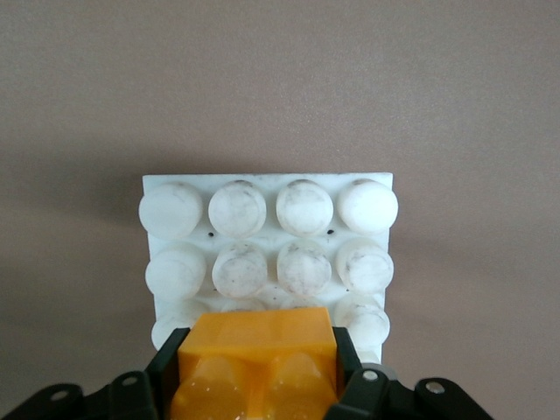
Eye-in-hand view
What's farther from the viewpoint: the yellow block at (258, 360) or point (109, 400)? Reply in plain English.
That would be the yellow block at (258, 360).
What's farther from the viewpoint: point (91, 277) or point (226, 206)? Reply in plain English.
That would be point (91, 277).
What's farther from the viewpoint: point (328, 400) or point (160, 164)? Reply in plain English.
That would be point (160, 164).
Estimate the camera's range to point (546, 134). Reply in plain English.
The camera is 18.1 centimetres from point (546, 134).
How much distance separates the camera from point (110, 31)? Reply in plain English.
Around 15.8 centimetres.
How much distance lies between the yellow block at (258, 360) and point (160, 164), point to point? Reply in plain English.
About 10.6 centimetres, straight-line.
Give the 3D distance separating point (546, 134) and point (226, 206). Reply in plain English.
It comes to 17.5 centimetres.
